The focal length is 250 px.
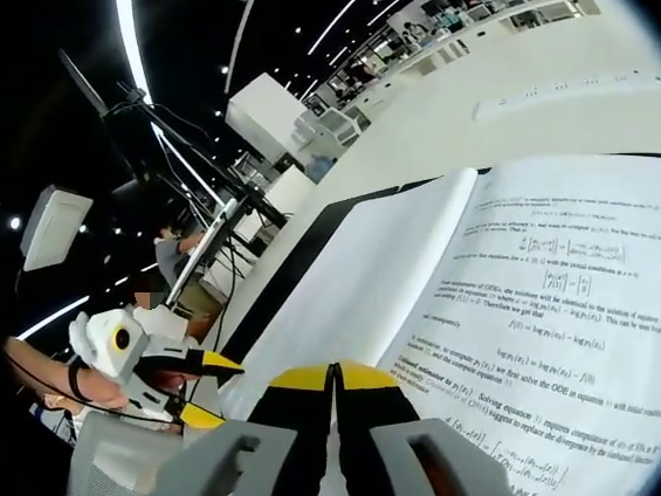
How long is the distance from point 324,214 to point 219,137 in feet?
16.884

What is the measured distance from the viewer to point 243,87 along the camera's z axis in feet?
12.554

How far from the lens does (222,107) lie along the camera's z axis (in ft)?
12.851

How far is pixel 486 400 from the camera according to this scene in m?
0.063

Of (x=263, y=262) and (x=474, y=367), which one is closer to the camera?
(x=474, y=367)

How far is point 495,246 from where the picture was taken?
0.103 meters

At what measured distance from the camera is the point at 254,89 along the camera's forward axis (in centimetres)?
382.6

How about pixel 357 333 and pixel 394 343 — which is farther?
pixel 357 333

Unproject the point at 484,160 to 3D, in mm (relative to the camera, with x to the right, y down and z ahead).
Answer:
(130, -74, 169)

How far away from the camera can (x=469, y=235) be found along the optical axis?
12.2 cm

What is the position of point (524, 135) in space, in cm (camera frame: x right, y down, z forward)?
(16.4, -9.8, 14.4)

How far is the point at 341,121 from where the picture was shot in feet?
9.401

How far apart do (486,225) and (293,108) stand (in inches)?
187.48

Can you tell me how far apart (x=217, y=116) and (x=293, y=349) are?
5.123 m

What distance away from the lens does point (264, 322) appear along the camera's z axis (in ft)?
0.939

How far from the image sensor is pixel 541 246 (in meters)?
0.082

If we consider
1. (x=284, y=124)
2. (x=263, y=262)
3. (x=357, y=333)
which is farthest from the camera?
(x=284, y=124)

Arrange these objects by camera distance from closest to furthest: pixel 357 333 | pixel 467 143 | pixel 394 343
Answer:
pixel 394 343 < pixel 357 333 < pixel 467 143

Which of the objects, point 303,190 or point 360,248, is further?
point 303,190

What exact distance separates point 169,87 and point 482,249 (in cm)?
396.4

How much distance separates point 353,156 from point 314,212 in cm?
19.1

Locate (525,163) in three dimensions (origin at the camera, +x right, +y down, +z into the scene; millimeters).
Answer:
(123, -55, 113)

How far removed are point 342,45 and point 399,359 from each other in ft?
19.956
